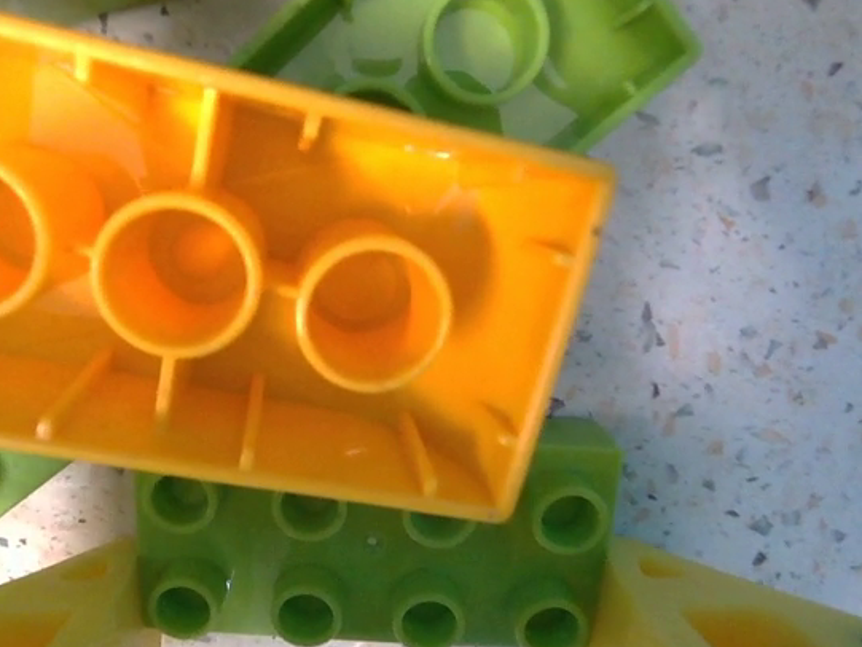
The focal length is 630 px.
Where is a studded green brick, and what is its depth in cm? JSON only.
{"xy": [376, 568], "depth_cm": 7.9}
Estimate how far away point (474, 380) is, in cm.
6.0
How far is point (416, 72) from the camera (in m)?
0.070
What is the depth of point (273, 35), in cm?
6.4
